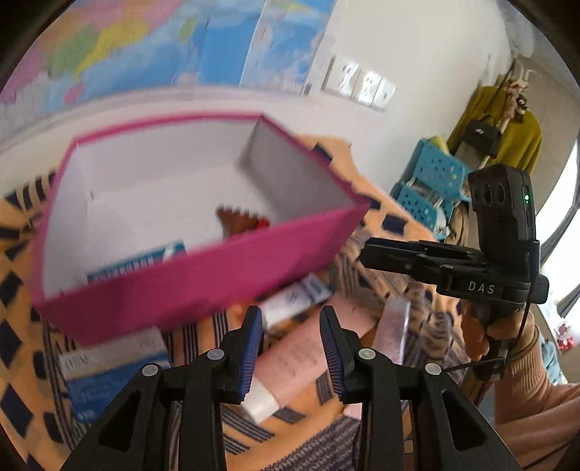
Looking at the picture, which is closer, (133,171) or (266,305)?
(266,305)

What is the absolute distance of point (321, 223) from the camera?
176mm

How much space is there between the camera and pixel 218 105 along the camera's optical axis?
11.55 inches

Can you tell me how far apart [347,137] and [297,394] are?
55.8 cm

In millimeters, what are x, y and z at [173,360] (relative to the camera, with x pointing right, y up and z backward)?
(-102, -91, -158)

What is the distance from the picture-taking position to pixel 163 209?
257mm

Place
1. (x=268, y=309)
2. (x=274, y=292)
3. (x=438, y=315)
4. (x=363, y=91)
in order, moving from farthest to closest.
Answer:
(x=363, y=91)
(x=438, y=315)
(x=274, y=292)
(x=268, y=309)

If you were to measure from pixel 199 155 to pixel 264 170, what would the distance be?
107mm

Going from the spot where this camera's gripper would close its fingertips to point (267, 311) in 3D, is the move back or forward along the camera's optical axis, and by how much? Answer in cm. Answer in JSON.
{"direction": "forward", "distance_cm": 8.4}

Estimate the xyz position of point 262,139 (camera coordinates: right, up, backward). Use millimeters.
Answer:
(-45, 181, -316)

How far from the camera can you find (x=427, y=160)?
0.70 m

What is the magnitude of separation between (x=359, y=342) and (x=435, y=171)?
2.910 ft

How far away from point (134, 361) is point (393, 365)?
172 millimetres

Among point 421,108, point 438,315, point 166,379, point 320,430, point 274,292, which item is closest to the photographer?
point 166,379

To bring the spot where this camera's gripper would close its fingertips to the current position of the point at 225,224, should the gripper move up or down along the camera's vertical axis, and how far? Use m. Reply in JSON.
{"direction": "up", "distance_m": 0.073}

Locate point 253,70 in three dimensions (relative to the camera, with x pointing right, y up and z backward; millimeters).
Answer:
(-62, 302, -271)

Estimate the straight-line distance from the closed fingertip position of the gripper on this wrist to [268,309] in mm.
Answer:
90

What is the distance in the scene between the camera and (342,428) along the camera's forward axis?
0.15 meters

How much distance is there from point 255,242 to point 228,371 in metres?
0.09

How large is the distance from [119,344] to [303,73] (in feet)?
1.56

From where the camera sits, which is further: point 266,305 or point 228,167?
point 228,167

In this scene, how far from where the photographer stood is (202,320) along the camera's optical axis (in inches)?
7.56

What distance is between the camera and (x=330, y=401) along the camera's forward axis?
17.1 centimetres

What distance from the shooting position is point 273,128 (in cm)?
28.9

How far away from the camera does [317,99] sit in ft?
1.24

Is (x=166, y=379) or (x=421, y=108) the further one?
(x=421, y=108)

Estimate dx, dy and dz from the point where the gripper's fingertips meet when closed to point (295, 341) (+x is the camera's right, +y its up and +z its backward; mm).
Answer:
(4, -40, -52)
